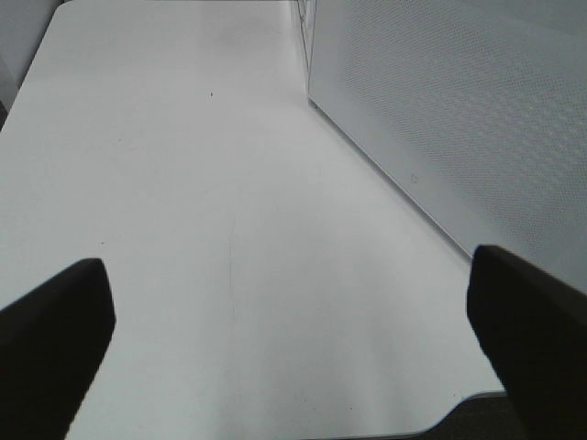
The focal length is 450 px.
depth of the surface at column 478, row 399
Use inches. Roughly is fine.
roughly 13 inches
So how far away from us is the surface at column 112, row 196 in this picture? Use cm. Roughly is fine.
roughly 44 centimetres
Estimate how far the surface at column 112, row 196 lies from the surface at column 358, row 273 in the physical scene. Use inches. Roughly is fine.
roughly 10 inches
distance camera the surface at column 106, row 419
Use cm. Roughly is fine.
roughly 31 centimetres
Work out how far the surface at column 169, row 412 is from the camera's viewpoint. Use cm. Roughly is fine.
roughly 32 centimetres
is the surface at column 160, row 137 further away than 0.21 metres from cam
yes
